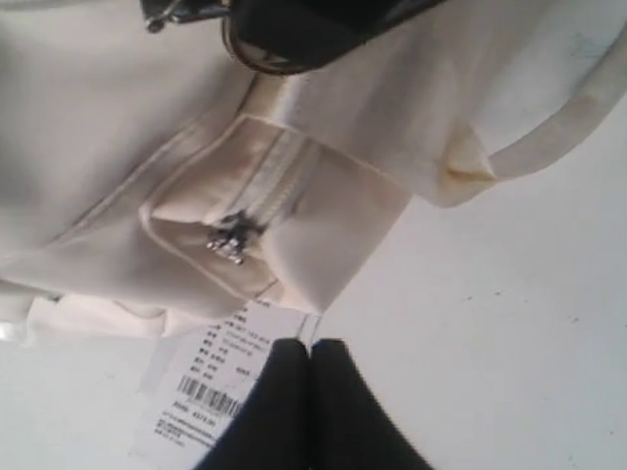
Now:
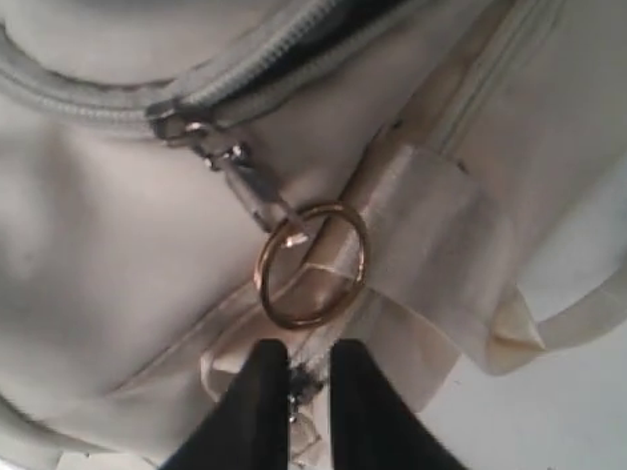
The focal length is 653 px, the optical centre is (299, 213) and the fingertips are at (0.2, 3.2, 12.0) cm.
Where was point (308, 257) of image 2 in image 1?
[243, 108]
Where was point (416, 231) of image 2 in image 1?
[352, 78]
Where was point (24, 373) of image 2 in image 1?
out of view
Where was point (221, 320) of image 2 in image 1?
[156, 171]
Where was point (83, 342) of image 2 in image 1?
[14, 196]
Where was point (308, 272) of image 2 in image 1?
[243, 123]
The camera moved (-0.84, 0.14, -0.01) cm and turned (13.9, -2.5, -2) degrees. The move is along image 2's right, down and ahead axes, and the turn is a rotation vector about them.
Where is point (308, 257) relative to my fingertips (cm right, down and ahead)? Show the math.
In image 1: (243, 108)
Lens distortion: small
Corrected for the turn = (243, 108) rotated by (-13.9, 2.5, 2) degrees = (273, 266)
Parallax in x = 273 - 308 = -35 px
Pixels from centre = 273 - 299 = -26 px
Depth = (focal length * move right - pixels from centre * move ahead) / parallax = (653 * (-0.84) - (-26) * (-0.01)) / (-35) = (-548.52 - 0.26) / (-35) = -548.78 / (-35) = 15.7 cm
Right of the camera = (x - centre x) * depth / focal length = (308 - 299) * 15.7 / 653 = 0.2 cm
Down from the camera = (y - centre y) * depth / focal length = (257 - 213) * 15.7 / 653 = 1.1 cm
From the fingertips = (right, down, depth) - fingertips = (0.2, 1.1, 15.7) - (0.2, 3.2, 12.0) = (0.0, -2.1, 3.7) cm
Between the fingers? no
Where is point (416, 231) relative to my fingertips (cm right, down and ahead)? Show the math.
In image 1: (352, 78)
Lens distortion: small
Corrected for the turn = (352, 78) rotated by (-13.9, 2.5, 2) degrees = (381, 240)
Parallax in x = 381 - 416 = -35 px
Pixels from centre = 381 - 299 = 82 px
Depth = (focal length * move right - pixels from centre * move ahead) / parallax = (653 * (-0.84) - 82 * (-0.01)) / (-35) = (-548.52 - (-0.82)) / (-35) = -547.7 / (-35) = 15.6 cm
Right of the camera = (x - centre x) * depth / focal length = (416 - 299) * 15.6 / 653 = 2.8 cm
Down from the camera = (y - centre y) * depth / focal length = (231 - 213) * 15.6 / 653 = 0.4 cm
From the fingertips = (right, down, depth) - fingertips = (2.8, 0.4, 15.6) - (0.2, 3.2, 12.0) = (2.6, -2.8, 3.6) cm
Between the fingers? no
